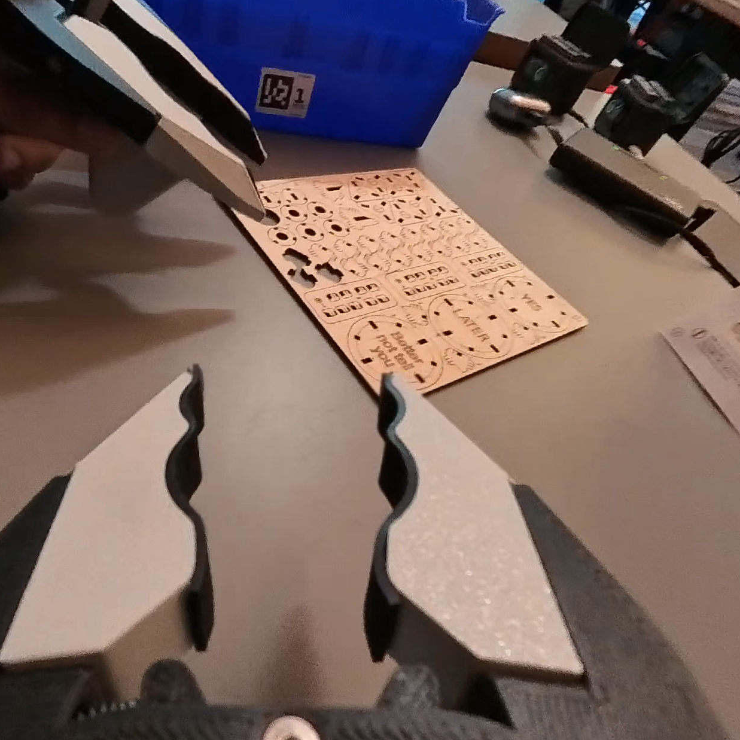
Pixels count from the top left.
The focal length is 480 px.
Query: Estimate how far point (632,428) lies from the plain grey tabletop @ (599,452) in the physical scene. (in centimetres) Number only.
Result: 3.7
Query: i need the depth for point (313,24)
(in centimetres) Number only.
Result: 33.7
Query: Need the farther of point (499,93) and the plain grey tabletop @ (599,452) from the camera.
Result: point (499,93)
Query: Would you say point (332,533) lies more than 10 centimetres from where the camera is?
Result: yes
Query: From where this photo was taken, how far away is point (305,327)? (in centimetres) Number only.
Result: 25.5
